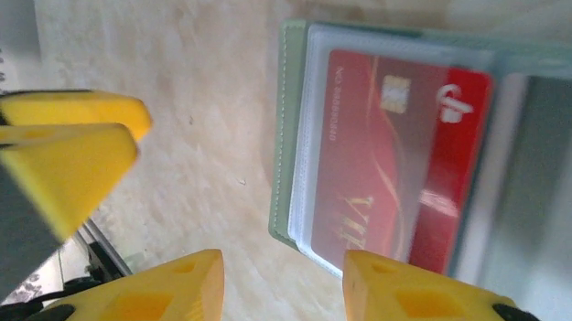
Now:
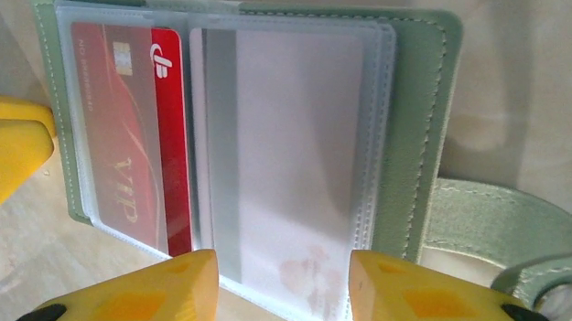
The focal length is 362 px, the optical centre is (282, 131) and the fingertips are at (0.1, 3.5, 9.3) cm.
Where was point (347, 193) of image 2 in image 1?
out of view
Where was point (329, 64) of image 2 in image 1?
out of view
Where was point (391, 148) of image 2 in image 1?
out of view
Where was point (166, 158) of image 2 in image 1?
[426, 207]
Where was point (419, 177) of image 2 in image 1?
out of view
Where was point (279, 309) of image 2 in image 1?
out of view
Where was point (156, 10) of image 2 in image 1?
[463, 48]
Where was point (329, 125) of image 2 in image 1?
out of view
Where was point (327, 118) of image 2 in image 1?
out of view
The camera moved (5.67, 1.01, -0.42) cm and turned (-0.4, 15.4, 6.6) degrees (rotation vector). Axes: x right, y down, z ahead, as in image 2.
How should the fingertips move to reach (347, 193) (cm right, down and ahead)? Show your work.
In image 1: out of view, so can't triangulate
Estimated depth ≈ 9.6 cm
Right of the camera = (x - centre x) × depth / focal length = (347 - 282) × 9.6 / 362 = 1.7 cm
Down from the camera = (y - centre y) × depth / focal length = (193 - 131) × 9.6 / 362 = 1.6 cm
From the fingertips = (right, down, depth) - fingertips = (1.7, 1.6, 9.6) - (0.1, 3.5, 9.3) = (1.6, -1.9, 0.3) cm
Would the fingertips close on that exact spot? maybe
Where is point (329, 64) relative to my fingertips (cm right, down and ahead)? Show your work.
In image 1: out of view, so can't triangulate
Estimated depth ≈ 8.9 cm
Right of the camera = (x - centre x) × depth / focal length = (329 - 282) × 8.9 / 362 = 1.2 cm
Down from the camera = (y - centre y) × depth / focal length = (64 - 131) × 8.9 / 362 = -1.6 cm
From the fingertips = (right, down, depth) - fingertips = (1.2, -1.6, 8.9) - (0.1, 3.5, 9.3) = (1.1, -5.1, -0.4) cm
Would the fingertips close on that exact spot? no
